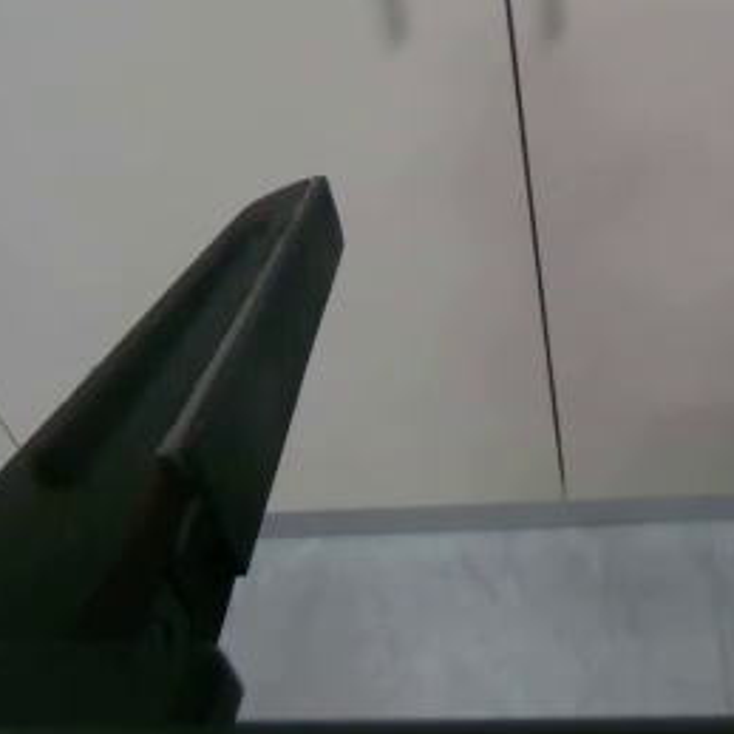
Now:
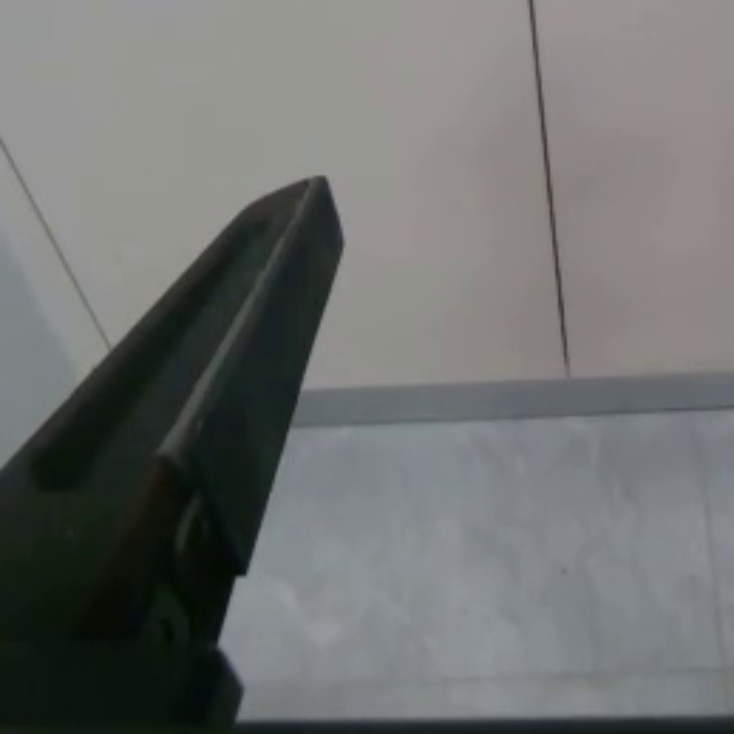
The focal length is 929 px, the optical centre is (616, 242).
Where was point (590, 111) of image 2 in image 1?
[591, 220]
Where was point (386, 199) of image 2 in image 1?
[350, 316]
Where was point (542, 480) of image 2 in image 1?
[535, 606]
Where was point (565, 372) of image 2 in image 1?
[561, 492]
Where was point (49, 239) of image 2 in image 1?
out of view
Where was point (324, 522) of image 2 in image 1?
[286, 657]
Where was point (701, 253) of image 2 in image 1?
[719, 370]
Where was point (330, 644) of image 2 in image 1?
out of view
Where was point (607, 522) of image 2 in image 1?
[609, 660]
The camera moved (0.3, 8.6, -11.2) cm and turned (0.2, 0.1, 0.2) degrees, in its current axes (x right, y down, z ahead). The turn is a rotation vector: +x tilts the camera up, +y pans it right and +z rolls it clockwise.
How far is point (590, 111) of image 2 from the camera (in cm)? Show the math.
Same point in image 1: (591, 220)
Lens distortion: small
With the camera's turn undone = (591, 220) rotated by (-0.2, -0.1, -0.2) degrees = (589, 223)
Disparity in y = 223 - 111 = 112 px
Pixels from centre = 223 - 242 = -19 px
Depth = (focal length * move down - pixels from centre * move ahead) / disparity = (929 * 8.6 - (-19) * (-11.2)) / 112 = (7989.4 - 212.8) / 112 = 7776.6 / 112 = 69.4 cm
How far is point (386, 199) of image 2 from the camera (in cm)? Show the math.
Same point in image 1: (350, 316)
Lens distortion: small
With the camera's turn undone = (350, 316) rotated by (-0.2, -0.1, -0.2) degrees = (348, 320)
Disparity in y = 320 - 199 = 121 px
Pixels from centre = 320 - 242 = 78 px
Depth = (focal length * move down - pixels from centre * move ahead) / disparity = (929 * 8.6 - 78 * (-11.2)) / 121 = (7989.4 - (-873.6)) / 121 = 8863 / 121 = 73.2 cm
